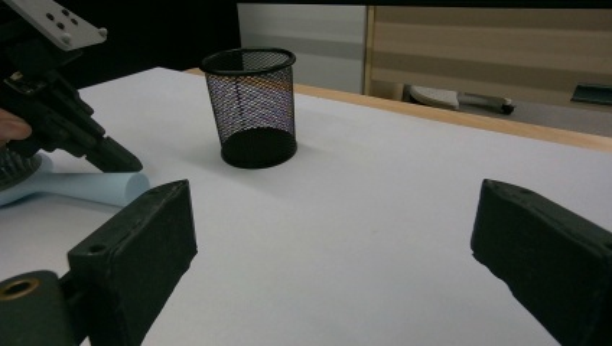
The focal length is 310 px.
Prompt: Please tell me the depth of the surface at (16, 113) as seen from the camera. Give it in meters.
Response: 0.222 meters

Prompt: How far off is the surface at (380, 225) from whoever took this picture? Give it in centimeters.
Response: 24.1 centimeters

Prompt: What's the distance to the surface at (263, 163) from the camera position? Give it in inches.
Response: 12.4 inches

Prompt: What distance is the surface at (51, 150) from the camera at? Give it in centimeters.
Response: 24.2 centimeters

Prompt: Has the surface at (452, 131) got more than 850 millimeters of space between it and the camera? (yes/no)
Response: No

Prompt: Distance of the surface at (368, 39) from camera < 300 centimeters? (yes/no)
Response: Yes

